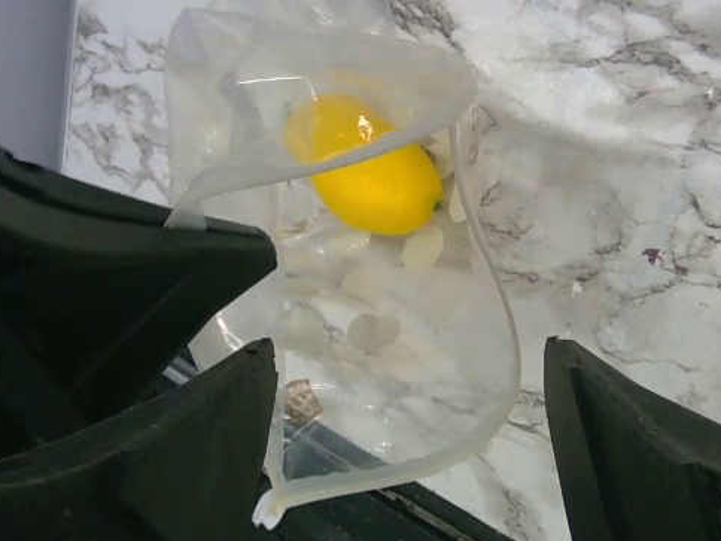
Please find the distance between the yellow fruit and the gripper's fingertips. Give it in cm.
19 cm
